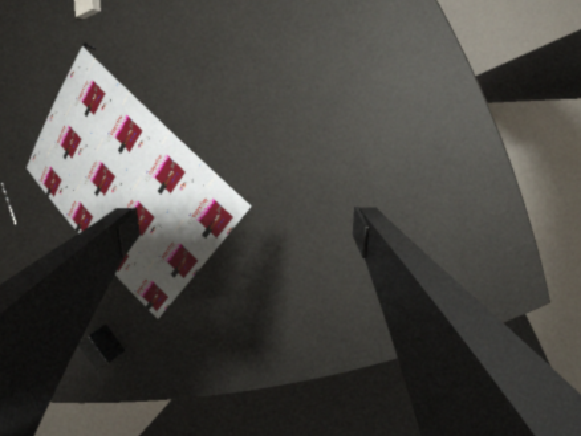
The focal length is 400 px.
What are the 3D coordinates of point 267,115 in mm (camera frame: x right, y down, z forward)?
(-22, -100, 383)

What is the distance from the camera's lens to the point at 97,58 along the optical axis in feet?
1.38

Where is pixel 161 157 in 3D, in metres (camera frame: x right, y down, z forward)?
(-0.144, -0.067, 0.427)

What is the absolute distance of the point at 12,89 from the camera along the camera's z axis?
1.557 feet

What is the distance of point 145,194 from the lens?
44.6 cm

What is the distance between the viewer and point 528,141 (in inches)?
44.05

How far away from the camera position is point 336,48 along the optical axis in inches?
13.68

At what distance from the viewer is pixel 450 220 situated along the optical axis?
36.2cm

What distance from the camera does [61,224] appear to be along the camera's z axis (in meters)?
0.50

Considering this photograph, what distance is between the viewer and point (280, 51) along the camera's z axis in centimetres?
36.2

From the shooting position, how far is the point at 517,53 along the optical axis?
1.05 metres

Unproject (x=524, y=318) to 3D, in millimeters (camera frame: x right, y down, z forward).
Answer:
(438, 200, 654)
